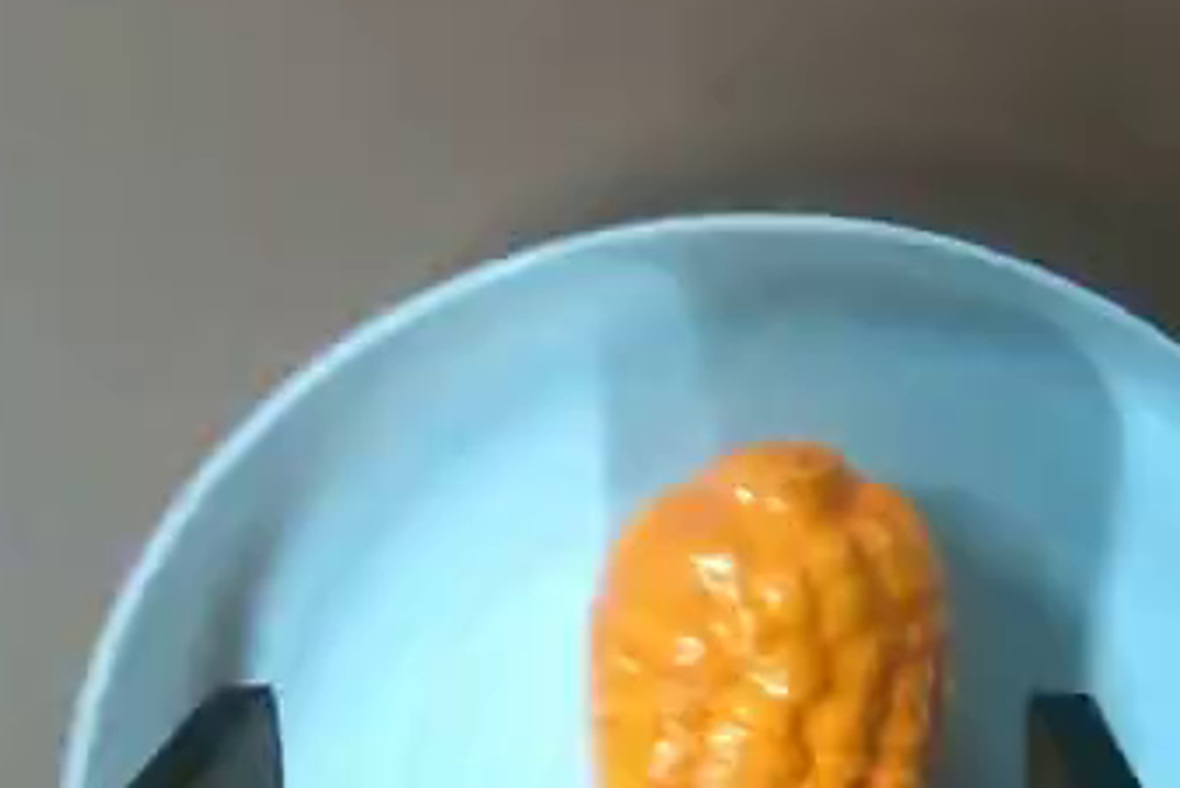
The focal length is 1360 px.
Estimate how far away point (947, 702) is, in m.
0.20
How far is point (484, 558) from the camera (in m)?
0.19
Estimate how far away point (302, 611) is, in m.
0.19
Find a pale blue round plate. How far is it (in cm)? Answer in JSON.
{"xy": [400, 551], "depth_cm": 19.1}
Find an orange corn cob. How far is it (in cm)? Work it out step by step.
Pixel: (768, 691)
Opposite edges: (593, 756), (929, 756)
Size in pixels = 929 - 593 = 336 px
Physical size ~ 4.1 cm
Distance from the camera = focal length * physical size / size in pixels = 1360 * 4.1 / 336 = 16.6 cm
